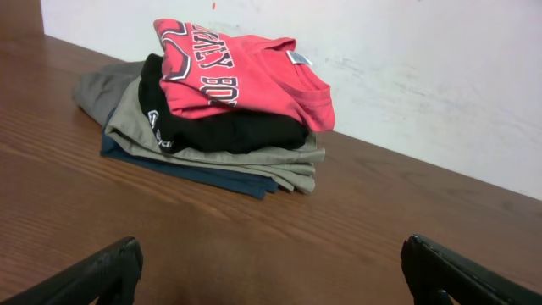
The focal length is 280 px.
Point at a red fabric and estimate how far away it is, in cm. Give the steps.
Position in the image: (226, 72)
Opposite edges: (162, 67), (325, 83)
Apparent span = √((325 − 162)² + (83 − 67)²) = 164 px
Actual span ≈ 21.5 cm
Depth = focal length × actual span / apparent span = 280 × 21.5 / 164 = 36.7 cm
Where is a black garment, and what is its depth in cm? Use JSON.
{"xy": [240, 131], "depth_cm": 34.0}
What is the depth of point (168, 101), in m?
0.320
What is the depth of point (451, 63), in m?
0.516
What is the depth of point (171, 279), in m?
0.241
